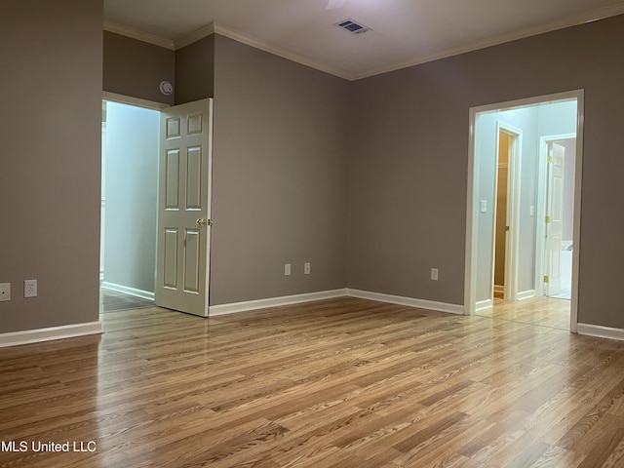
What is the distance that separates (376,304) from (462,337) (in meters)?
1.53

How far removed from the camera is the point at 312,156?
17.9ft

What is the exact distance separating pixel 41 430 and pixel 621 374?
315 centimetres

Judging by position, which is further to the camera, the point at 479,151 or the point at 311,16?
the point at 479,151

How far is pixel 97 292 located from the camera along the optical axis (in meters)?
3.69

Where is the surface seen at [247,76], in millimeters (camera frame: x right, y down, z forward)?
(-631, -1534, 4734)

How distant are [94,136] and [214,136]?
1.12 meters

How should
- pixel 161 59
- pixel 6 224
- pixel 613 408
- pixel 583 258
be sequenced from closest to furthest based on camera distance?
pixel 613 408
pixel 6 224
pixel 583 258
pixel 161 59

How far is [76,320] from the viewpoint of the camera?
3596 mm

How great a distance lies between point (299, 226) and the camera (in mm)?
5359

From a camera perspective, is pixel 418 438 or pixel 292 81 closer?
pixel 418 438

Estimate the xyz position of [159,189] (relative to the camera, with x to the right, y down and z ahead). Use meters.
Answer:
(-1.55, -0.45, 4.93)

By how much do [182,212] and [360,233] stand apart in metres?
2.15

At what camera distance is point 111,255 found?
6.08 metres

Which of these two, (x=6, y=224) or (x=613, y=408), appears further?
(x=6, y=224)

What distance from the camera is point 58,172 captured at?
137 inches

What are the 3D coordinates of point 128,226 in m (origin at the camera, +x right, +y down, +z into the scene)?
(-2.19, -0.09, 5.80)

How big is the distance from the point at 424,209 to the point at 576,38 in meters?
2.03

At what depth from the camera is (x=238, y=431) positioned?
2.05 meters

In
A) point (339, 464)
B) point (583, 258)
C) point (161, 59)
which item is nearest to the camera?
point (339, 464)

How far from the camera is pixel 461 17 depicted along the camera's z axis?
4.09m

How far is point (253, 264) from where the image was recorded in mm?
4883

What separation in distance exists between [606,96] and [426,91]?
5.62 feet
